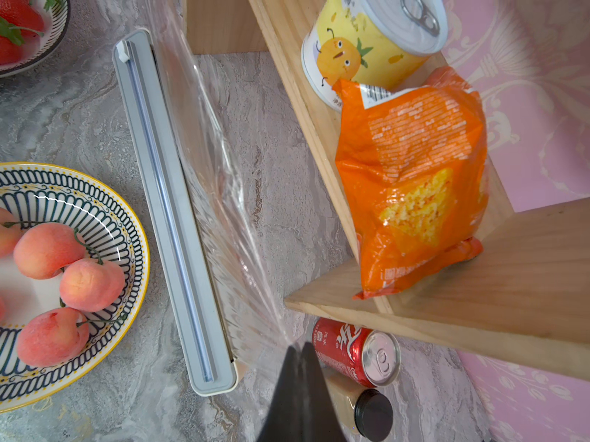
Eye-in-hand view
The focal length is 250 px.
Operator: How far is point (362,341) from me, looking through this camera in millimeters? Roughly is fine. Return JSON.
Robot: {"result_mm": 272}
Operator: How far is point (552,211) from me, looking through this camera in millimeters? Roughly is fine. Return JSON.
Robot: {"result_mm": 216}
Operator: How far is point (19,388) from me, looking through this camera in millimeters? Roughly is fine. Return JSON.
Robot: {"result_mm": 223}
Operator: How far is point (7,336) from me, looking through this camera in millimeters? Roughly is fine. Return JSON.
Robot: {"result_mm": 240}
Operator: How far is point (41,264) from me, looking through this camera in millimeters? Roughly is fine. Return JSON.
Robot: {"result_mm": 226}
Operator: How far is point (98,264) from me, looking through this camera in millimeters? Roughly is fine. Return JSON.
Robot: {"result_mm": 246}
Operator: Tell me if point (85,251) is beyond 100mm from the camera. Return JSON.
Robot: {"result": true}
